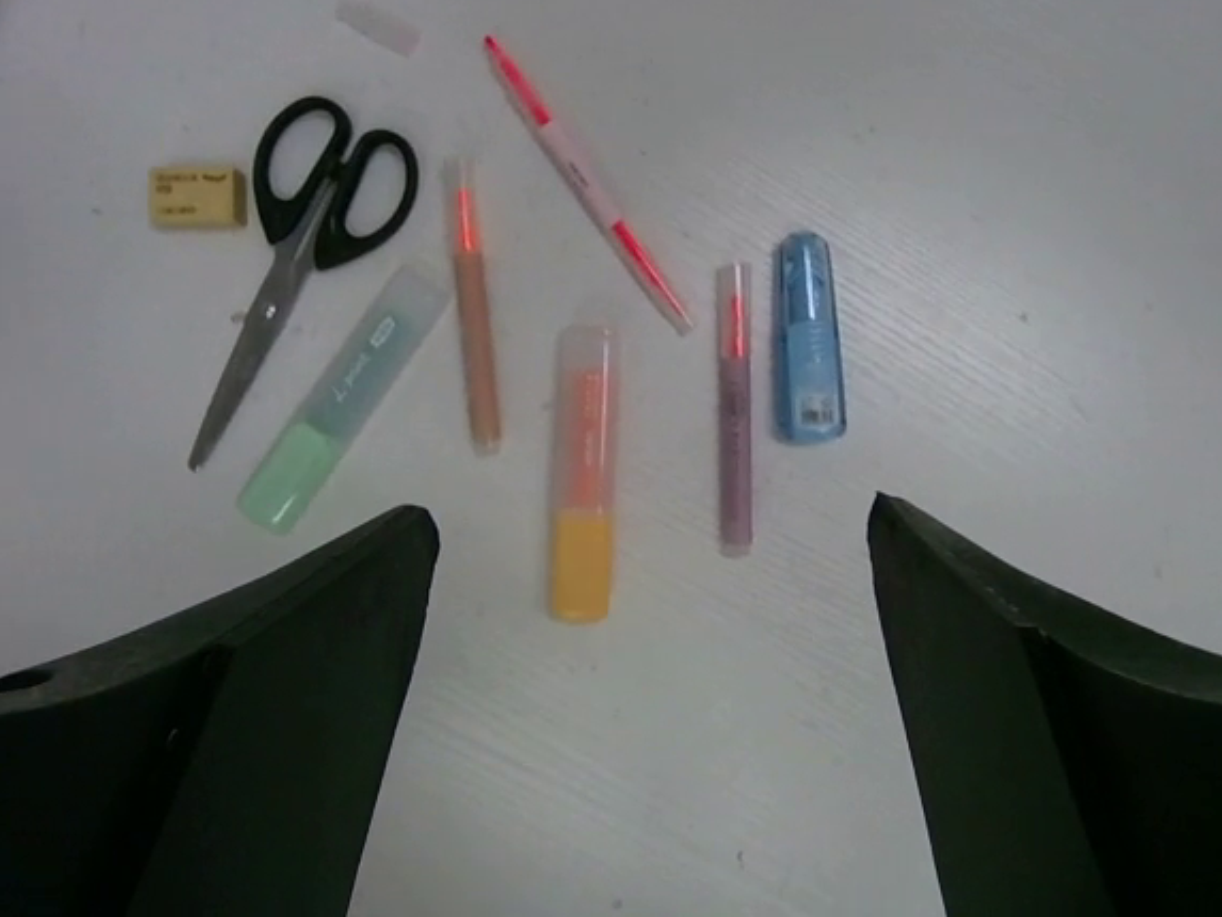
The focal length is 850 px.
The vector from the small tan eraser located at (190, 197) to the green marker located at (365, 367) has a length of 0.095m.
The green marker located at (365, 367) is roughly 0.025m across.
The longest measurement of the small tan eraser located at (190, 197) is around 0.036m.
The width of the small tan eraser located at (190, 197) is 0.023m.
From one end to the other, the green marker located at (365, 367) is roughly 0.118m.
In camera coordinates, the black-handled scissors located at (308, 235) has a depth of 0.336m.
